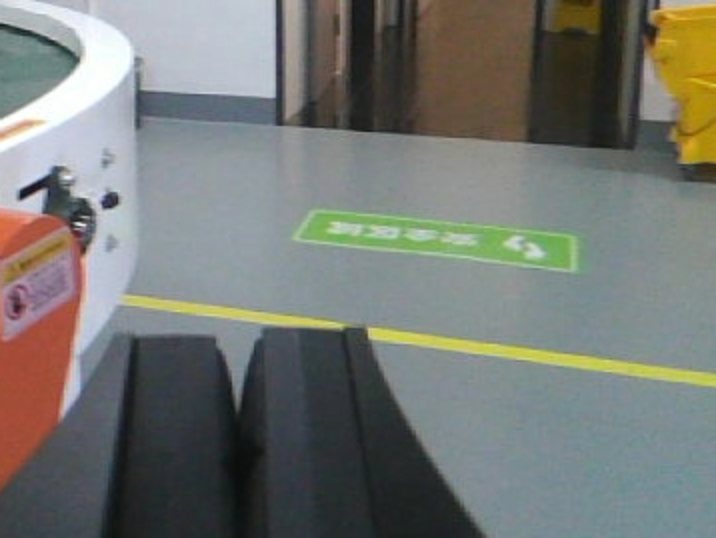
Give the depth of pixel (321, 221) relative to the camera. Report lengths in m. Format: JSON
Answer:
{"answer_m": 2.90}
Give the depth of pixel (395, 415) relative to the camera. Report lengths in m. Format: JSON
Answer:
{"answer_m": 0.12}
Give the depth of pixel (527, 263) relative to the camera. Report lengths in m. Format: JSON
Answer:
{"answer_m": 2.64}
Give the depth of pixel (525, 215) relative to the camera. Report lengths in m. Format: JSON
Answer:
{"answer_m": 2.97}
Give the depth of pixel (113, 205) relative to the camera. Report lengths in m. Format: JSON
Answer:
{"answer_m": 0.91}
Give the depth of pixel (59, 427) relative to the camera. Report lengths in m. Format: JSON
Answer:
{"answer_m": 0.11}
